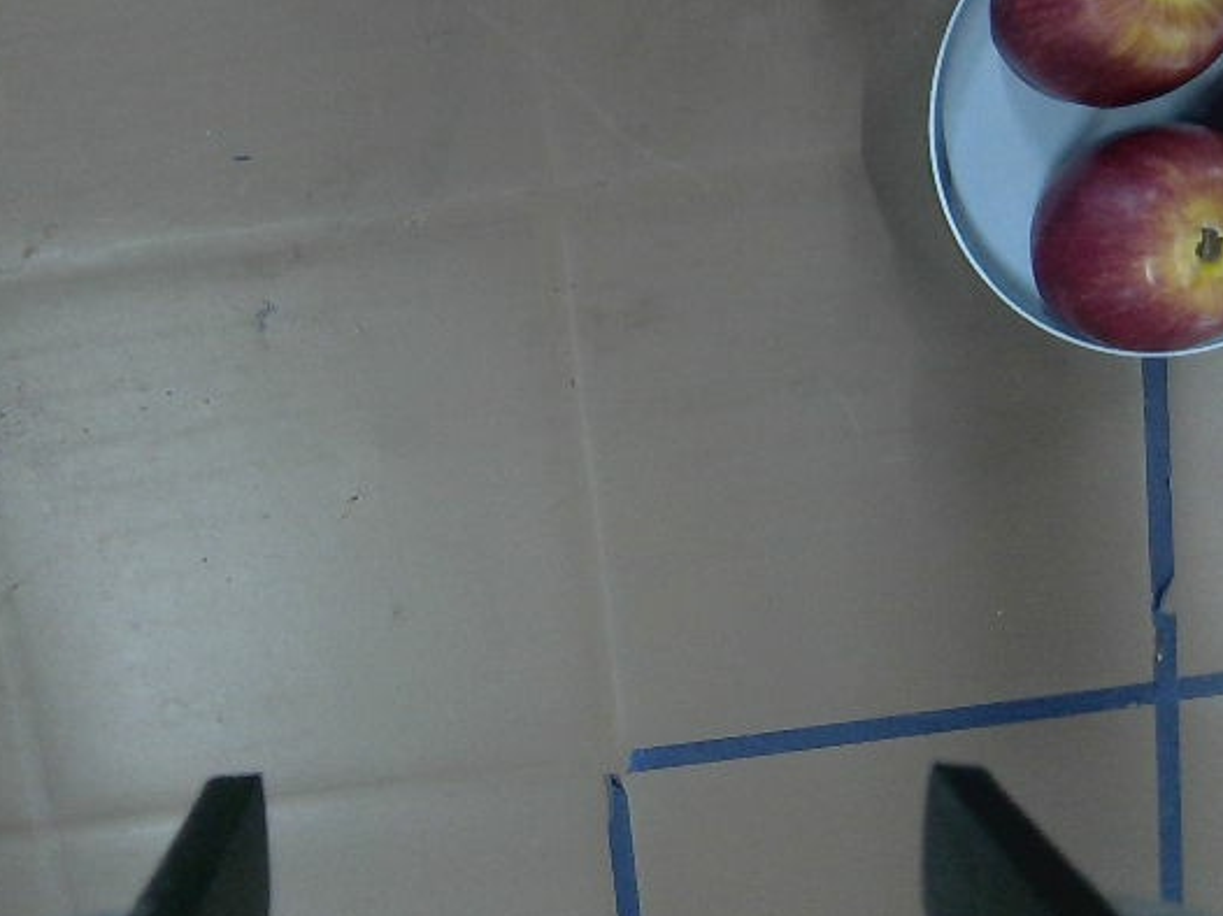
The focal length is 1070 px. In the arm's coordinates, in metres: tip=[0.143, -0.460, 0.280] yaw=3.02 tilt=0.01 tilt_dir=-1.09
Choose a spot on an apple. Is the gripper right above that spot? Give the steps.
Apple: at (1142, 219)
Spot straight below the gripper: (545, 490)
Offset right in the image: about 0.201 m
Offset up in the image: about 0.102 m
Image right, in the arm's axes = (cos(yaw), sin(yaw)) = (cos(3.02), sin(3.02)) = (-0.993, 0.121)
Image up, in the arm's axes = (-sin(yaw), cos(yaw)) = (-0.121, -0.993)
Move = offset right * image right + offset up * image up = 0.201 * (-0.993, 0.121) + 0.102 * (-0.121, -0.993) = (-0.212, -0.077) m
Target = tip + move = (0.143, -0.460) + (-0.212, -0.077) = (-0.069, -0.537) m
Length of the move = sqrt((-0.212)^2 + (-0.077)^2) = 0.226 m
Lined up (within 0.02 m)? 0.226 >= 0.02, so no
